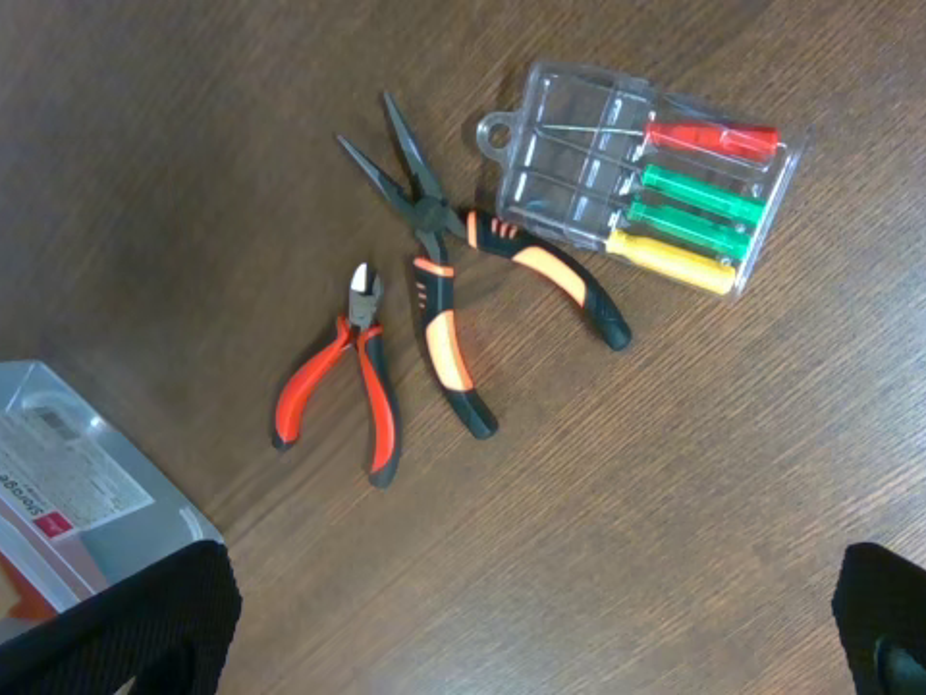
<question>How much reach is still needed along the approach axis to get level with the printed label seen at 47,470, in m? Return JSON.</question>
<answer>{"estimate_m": 0.181}</answer>
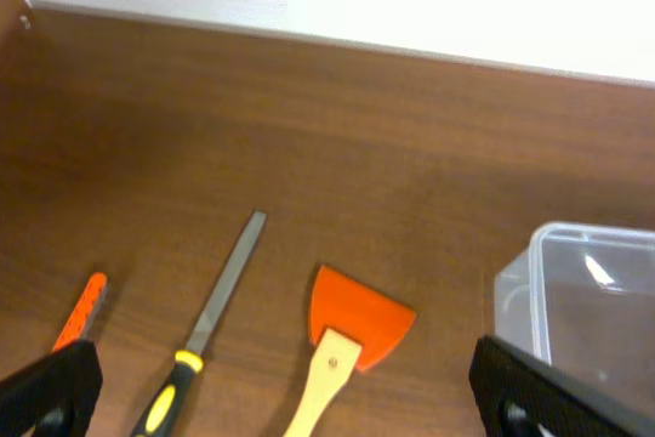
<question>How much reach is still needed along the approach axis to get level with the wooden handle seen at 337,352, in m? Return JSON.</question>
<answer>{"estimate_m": 0.187}</answer>
